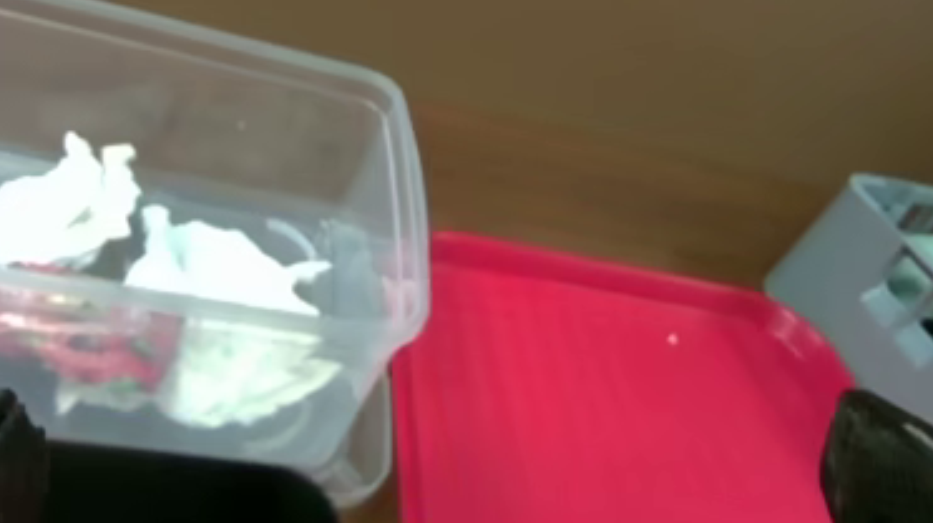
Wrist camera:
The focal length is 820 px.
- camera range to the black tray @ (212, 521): 0.297 metres.
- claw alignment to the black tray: 0.081 metres to the left, 0.183 metres down.
